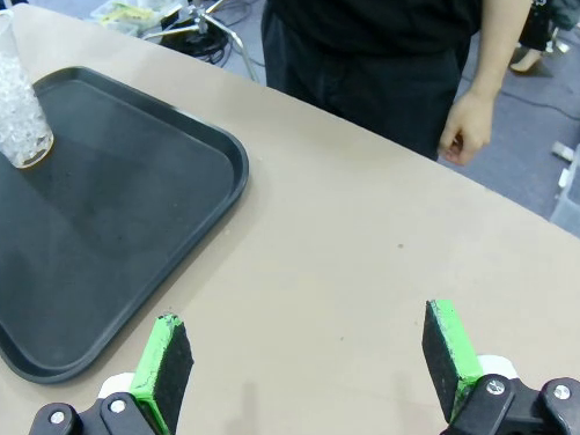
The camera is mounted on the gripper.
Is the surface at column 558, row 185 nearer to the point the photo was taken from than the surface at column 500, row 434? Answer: no
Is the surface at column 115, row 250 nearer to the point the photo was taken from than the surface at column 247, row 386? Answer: no
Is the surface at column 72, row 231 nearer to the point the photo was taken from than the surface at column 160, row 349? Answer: no
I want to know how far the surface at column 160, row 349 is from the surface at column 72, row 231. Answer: 0.263 m
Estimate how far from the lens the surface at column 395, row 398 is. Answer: 0.238 m
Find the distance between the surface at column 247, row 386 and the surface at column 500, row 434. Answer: 0.193 m
